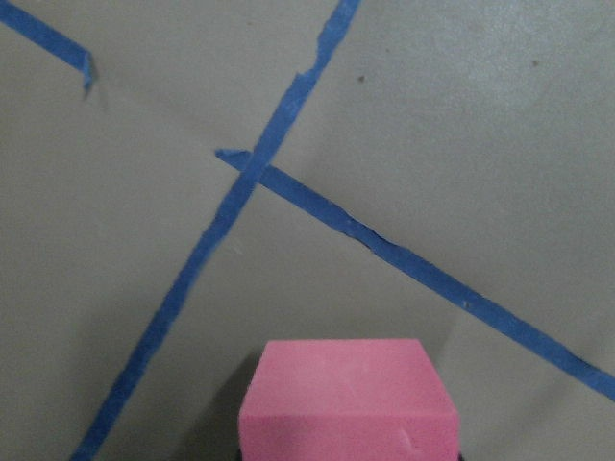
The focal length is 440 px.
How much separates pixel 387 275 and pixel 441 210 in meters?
0.037

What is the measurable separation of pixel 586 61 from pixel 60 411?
288 millimetres

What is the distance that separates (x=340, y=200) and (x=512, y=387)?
115mm

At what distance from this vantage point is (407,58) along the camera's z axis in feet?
0.629

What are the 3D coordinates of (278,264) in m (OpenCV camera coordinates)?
(-0.014, 0.016, 0.203)

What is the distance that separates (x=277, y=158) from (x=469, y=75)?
0.297 ft

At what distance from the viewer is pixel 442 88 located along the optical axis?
0.192 m

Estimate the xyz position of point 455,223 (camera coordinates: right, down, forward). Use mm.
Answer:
(65, -3, 196)

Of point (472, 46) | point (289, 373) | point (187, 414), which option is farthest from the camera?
point (187, 414)

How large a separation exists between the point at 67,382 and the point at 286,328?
0.110 m

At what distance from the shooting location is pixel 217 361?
0.208 metres

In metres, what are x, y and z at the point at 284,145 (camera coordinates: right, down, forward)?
(-0.011, -0.037, 0.198)

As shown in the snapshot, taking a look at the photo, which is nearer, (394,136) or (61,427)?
(394,136)

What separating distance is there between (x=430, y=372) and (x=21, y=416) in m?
0.198

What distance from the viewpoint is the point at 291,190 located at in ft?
0.654

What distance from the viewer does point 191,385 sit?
209mm

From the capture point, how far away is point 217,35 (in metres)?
0.196

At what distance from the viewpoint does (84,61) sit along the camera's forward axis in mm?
200

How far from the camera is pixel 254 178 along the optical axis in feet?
0.656

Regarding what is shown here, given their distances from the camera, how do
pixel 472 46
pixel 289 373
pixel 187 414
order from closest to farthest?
pixel 289 373 → pixel 472 46 → pixel 187 414

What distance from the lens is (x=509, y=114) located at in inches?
7.54

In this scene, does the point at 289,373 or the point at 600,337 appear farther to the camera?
the point at 600,337

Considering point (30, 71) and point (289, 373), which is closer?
point (289, 373)
